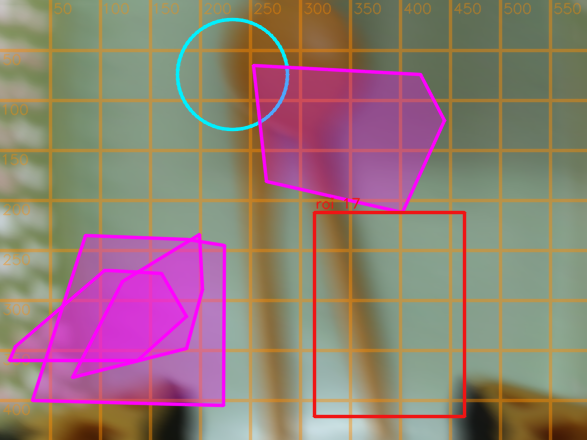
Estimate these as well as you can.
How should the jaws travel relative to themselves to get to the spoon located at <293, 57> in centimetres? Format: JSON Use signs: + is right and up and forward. {"right_cm": -1.2, "up_cm": 5.4, "forward_cm": 8.2}
